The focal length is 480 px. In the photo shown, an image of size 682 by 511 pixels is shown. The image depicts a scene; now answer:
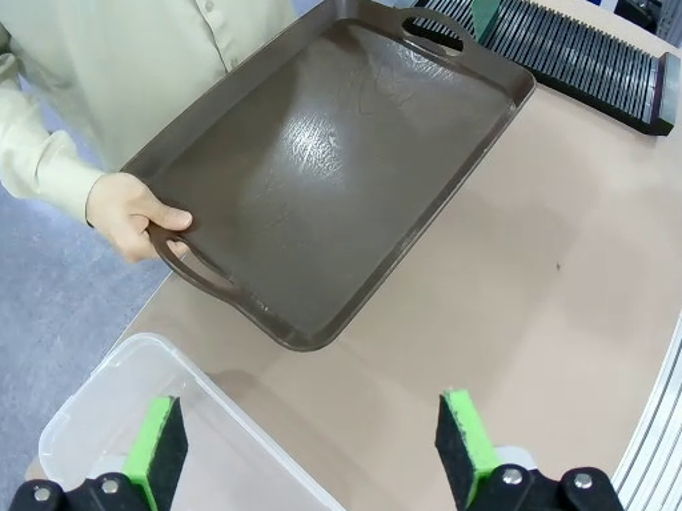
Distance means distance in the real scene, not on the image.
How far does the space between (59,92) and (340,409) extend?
492 mm

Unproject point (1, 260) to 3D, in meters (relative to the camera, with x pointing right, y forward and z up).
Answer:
(-1.348, 1.591, -0.018)

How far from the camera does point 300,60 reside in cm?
56.2

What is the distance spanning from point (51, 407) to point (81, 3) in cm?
140.4

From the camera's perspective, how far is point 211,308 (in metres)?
0.561

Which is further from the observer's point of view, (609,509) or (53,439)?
(53,439)

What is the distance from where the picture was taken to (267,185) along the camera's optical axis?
48.7 centimetres

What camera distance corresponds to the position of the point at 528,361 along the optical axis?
1.682 feet

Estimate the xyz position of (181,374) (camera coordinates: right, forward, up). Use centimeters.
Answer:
(-17.4, 49.8, -13.1)

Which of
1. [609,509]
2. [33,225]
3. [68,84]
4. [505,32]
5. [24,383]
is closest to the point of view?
[609,509]

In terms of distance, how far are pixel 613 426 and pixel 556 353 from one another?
0.116 meters

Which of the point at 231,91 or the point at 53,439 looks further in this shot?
the point at 231,91

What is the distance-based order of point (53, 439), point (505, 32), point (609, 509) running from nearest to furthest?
point (609, 509), point (53, 439), point (505, 32)

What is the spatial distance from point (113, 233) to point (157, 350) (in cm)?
12.8

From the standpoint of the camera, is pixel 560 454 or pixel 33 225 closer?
pixel 560 454

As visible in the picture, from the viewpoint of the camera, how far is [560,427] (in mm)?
480

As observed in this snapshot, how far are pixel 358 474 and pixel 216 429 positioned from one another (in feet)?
0.545

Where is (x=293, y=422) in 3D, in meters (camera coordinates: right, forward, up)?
(-0.050, 0.503, -0.182)

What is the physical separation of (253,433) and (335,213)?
0.221 meters

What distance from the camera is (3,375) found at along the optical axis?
139.2 centimetres

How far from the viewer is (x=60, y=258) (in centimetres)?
157.1

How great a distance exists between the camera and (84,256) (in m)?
1.566

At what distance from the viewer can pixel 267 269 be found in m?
0.449
